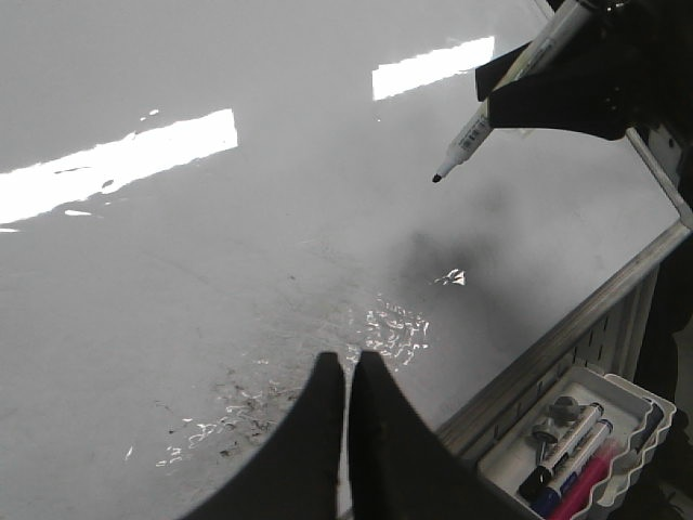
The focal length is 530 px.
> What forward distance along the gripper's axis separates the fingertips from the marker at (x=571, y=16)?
0.197 meters
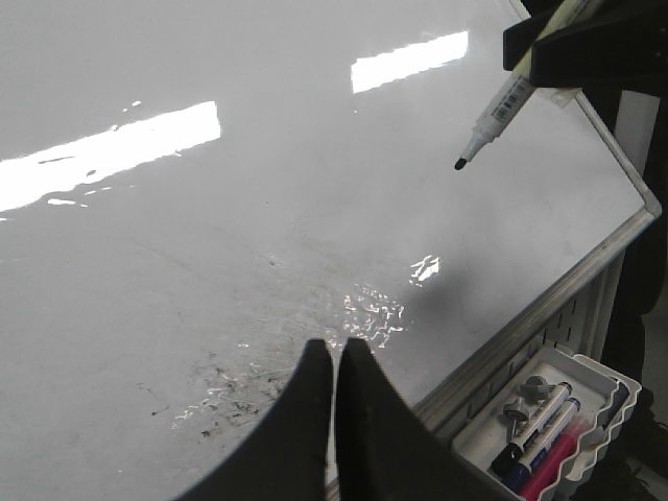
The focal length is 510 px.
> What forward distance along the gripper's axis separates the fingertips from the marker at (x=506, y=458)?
0.274 meters
